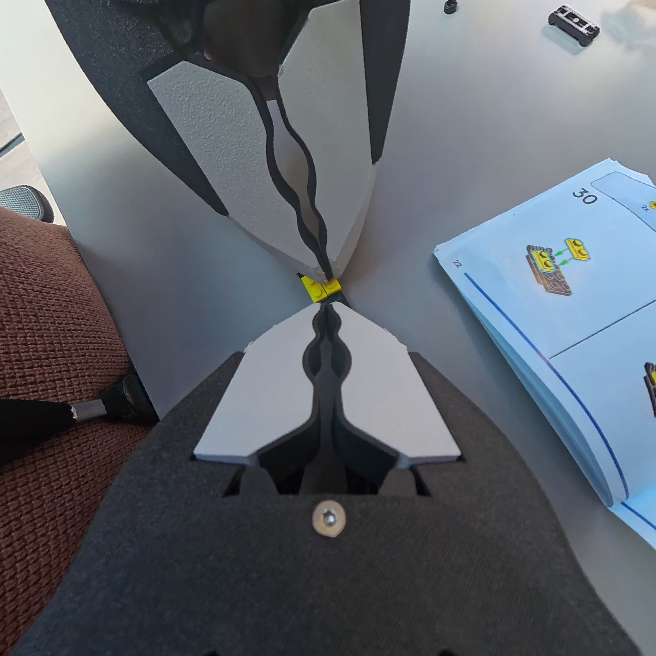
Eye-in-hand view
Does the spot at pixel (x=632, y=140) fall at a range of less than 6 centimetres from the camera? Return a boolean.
False
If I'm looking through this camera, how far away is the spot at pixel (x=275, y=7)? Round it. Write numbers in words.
Nine centimetres.
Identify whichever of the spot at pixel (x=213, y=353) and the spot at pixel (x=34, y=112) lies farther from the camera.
The spot at pixel (x=34, y=112).
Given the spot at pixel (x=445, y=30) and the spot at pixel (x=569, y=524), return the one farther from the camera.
The spot at pixel (x=445, y=30).
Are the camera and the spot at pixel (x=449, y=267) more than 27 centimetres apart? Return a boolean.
False
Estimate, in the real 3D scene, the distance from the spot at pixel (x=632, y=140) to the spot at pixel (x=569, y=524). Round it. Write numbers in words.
Nineteen centimetres.
